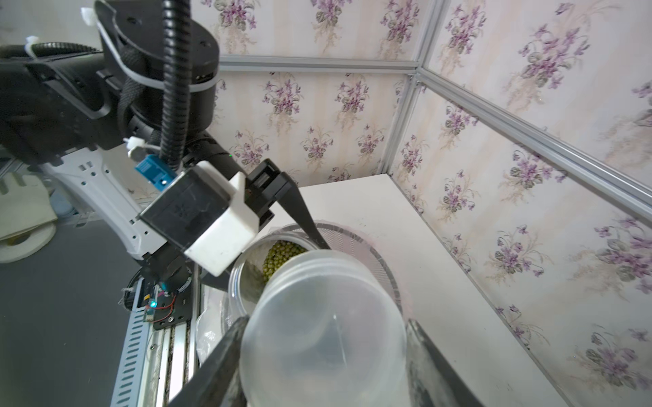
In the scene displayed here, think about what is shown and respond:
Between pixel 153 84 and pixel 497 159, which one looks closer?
pixel 153 84

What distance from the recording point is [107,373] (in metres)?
0.421

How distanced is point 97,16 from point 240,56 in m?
0.487

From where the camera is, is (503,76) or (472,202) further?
(472,202)

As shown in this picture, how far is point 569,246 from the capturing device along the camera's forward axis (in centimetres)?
49.4

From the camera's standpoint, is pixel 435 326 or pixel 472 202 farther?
pixel 472 202

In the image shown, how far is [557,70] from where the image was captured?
18.44 inches

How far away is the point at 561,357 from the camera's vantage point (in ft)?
1.705

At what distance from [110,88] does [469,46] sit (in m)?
0.765

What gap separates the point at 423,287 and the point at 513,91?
0.507 metres

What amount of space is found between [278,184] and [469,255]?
718 millimetres

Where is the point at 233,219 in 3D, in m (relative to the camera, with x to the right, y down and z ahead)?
(-0.047, 0.008, 0.114)

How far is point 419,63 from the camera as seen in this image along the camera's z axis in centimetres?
73.2

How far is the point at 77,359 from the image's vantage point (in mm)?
430

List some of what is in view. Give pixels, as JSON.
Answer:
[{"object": "empty jar", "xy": [325, 317]}, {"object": "open jar", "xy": [246, 282]}]

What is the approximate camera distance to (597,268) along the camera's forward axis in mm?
460

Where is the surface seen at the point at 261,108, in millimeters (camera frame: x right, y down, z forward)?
(-196, -259, 675)

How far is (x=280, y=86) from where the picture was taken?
2.148 ft
